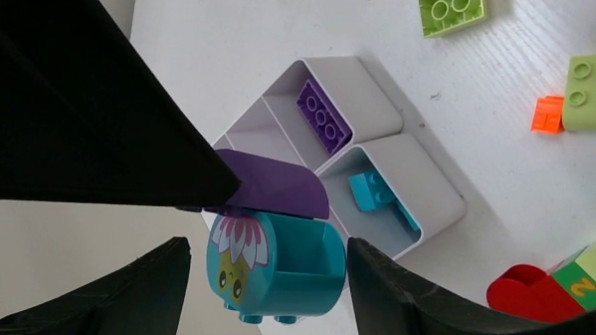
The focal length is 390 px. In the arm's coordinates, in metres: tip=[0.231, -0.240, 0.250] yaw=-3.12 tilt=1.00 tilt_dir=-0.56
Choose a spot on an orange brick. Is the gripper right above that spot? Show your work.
Orange brick: at (548, 116)
Spot straight below the gripper: (265, 246)
Offset right in the image ≈ 0.012 m
Offset up in the image ≈ 0.024 m
Image right, in the arm's axes = (cos(yaw), sin(yaw)) = (cos(-3.12), sin(-3.12)) = (-1.000, -0.022)
Image up, in the arm's axes = (-sin(yaw), cos(yaw)) = (0.022, -1.000)
Move = offset right * image right + offset up * image up = 0.012 * (-1.000, -0.022) + 0.024 * (0.022, -1.000) = (-0.011, -0.024) m
Target = tip + move = (0.231, -0.240) + (-0.011, -0.024) = (0.220, -0.264) m
Length of the move = sqrt((-0.011)^2 + (-0.024)^2) = 0.026 m
Lined up (within 0.02 m)? 0.026 >= 0.02, so no
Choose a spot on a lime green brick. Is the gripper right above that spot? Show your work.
Lime green brick: at (574, 280)
Spot straight below the gripper: (265, 246)
Offset right in the image ≈ 0.056 m
Offset up in the image ≈ -0.074 m
Image right, in the arm's axes = (cos(yaw), sin(yaw)) = (cos(-3.12), sin(-3.12)) = (-1.000, -0.022)
Image up, in the arm's axes = (-sin(yaw), cos(yaw)) = (0.022, -1.000)
Move = offset right * image right + offset up * image up = 0.056 * (-1.000, -0.022) + (-0.074) * (0.022, -1.000) = (-0.058, 0.073) m
Target = tip + move = (0.231, -0.240) + (-0.058, 0.073) = (0.173, -0.167) m
Length of the move = sqrt((-0.058)^2 + 0.073^2) = 0.093 m
Lined up (within 0.02 m)? 0.093 >= 0.02, so no
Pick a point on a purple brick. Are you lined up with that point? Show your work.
Purple brick: at (331, 129)
Spot straight below the gripper: (265, 246)
Offset right in the image ≈ -0.138 m, ignoring height (the point only appears right of the landing spot because of the viewpoint)
Offset up in the image ≈ -0.004 m
Image right, in the arm's axes = (cos(yaw), sin(yaw)) = (cos(-3.12), sin(-3.12)) = (-1.000, -0.022)
Image up, in the arm's axes = (-sin(yaw), cos(yaw)) = (0.022, -1.000)
Move = offset right * image right + offset up * image up = -0.138 * (-1.000, -0.022) + (-0.004) * (0.022, -1.000) = (0.138, 0.007) m
Target = tip + move = (0.231, -0.240) + (0.138, 0.007) = (0.369, -0.233) m
Length of the move = sqrt(0.138^2 + 0.007^2) = 0.138 m
Lined up (within 0.02 m)? 0.138 >= 0.02, so no
